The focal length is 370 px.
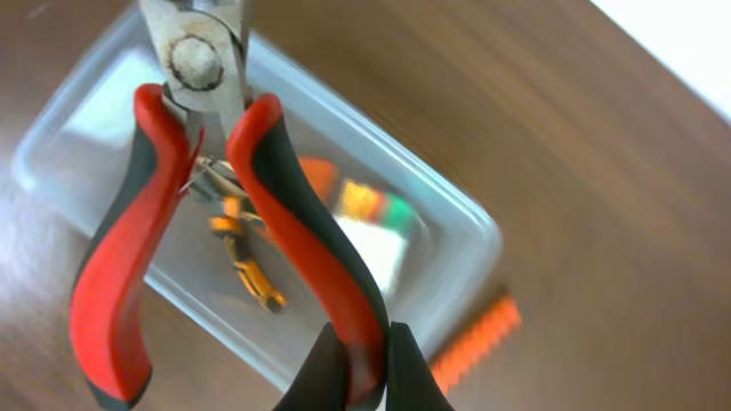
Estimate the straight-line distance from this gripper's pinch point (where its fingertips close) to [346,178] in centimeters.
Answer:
27.9

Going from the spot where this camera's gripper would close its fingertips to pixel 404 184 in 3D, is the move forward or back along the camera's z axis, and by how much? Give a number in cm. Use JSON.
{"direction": "forward", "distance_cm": 27.2}

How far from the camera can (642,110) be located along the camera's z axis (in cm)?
37.4

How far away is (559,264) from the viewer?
361mm

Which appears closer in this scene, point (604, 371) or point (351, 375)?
point (351, 375)

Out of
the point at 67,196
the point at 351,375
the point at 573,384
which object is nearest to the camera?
the point at 351,375

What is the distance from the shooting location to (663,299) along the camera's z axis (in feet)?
1.174

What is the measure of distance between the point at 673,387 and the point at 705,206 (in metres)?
0.180

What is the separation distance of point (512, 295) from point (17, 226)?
492 mm

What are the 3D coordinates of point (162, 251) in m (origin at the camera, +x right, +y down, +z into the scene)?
(-0.196, 0.047, 0.363)

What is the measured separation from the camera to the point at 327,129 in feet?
1.220

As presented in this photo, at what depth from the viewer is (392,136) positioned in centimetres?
37.1

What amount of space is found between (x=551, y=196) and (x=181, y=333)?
1.267 feet

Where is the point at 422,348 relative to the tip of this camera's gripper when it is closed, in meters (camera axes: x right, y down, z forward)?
(0.058, 0.104, 0.259)

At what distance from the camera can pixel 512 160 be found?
1.213ft

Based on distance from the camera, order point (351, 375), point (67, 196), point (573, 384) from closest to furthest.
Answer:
point (351, 375) → point (67, 196) → point (573, 384)

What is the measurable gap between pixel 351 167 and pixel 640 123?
297mm

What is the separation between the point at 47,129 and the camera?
0.904 ft

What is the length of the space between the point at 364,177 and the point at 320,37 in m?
0.154

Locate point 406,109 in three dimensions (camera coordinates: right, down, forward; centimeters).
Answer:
(4.4, -9.6, 37.4)

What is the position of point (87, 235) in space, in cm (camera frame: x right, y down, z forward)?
(-27.3, 3.2, 36.5)

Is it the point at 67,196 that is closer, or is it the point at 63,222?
the point at 67,196

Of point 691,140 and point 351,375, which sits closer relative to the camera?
point 351,375

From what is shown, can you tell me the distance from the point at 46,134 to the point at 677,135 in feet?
1.857

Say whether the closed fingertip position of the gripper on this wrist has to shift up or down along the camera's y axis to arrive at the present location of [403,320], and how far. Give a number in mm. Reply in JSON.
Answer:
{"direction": "down", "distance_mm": 77}

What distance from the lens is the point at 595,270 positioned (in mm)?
360

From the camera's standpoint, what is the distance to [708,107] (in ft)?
1.227
